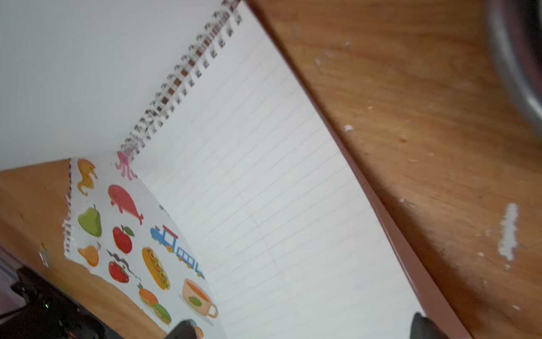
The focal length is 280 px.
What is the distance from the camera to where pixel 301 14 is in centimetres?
14.9

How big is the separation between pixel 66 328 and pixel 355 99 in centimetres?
51.6

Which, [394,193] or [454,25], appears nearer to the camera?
[454,25]

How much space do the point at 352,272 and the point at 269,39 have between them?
0.137 metres

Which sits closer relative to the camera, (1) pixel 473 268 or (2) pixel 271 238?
(1) pixel 473 268

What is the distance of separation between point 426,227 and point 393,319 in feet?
0.196

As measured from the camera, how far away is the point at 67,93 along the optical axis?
0.571ft

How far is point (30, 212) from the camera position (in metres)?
0.416

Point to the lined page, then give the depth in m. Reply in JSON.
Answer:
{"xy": [280, 211], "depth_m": 0.185}

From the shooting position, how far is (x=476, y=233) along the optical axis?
13.0cm

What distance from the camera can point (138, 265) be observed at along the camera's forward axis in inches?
12.16

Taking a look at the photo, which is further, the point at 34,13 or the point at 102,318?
the point at 102,318

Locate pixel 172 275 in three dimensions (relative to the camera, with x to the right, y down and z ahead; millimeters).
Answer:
(-91, 94, 281)

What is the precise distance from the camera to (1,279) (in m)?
0.586

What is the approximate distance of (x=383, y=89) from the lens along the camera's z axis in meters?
0.136

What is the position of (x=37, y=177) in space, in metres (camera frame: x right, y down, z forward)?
(-0.274, 0.010, 0.373)

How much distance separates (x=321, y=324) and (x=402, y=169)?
11.5 centimetres

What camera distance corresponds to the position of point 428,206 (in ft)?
0.456
